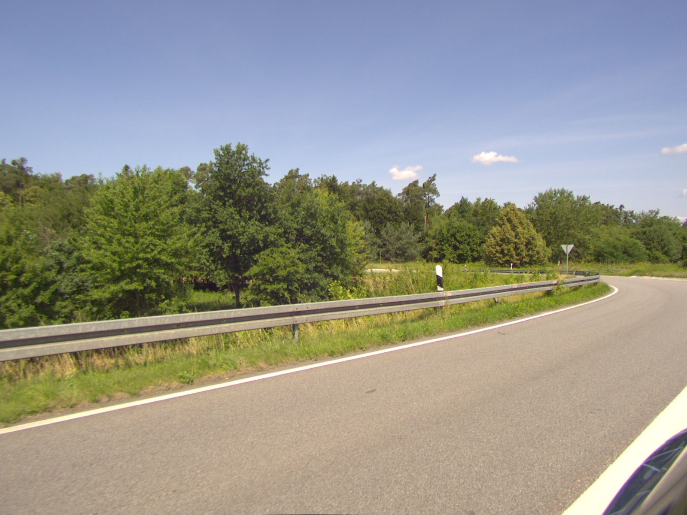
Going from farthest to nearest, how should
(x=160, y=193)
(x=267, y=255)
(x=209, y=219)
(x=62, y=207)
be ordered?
(x=62, y=207) → (x=209, y=219) → (x=267, y=255) → (x=160, y=193)

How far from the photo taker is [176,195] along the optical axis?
86.9 feet

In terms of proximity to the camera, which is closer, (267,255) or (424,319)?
(424,319)

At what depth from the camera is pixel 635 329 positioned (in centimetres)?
934

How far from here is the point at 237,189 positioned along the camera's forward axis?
25.1 metres

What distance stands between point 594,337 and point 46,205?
3574 centimetres

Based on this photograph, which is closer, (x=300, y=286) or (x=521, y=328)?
(x=521, y=328)

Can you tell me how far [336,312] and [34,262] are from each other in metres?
15.6

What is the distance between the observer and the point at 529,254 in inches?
2283

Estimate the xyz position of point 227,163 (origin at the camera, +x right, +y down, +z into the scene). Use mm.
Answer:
(-7075, -5469, 25344)

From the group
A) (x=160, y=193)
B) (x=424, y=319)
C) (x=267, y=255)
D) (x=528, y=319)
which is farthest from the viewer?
(x=267, y=255)

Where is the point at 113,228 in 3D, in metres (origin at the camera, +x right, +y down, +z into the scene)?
(-11.03, -1.32, 19.65)

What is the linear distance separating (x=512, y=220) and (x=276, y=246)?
4365 cm

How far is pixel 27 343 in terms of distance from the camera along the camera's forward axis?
22.0 metres

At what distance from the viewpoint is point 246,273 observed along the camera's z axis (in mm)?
23347

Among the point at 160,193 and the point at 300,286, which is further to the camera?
the point at 300,286

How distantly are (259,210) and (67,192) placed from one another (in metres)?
16.7

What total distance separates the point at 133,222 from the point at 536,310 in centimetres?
1687

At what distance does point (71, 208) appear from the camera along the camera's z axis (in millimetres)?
30798

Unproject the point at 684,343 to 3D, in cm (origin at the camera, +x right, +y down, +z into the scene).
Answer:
(580, 142, 776)

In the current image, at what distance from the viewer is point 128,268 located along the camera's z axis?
2000cm

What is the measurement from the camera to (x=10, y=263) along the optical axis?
1685cm

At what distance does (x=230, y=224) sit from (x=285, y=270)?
4.02 metres
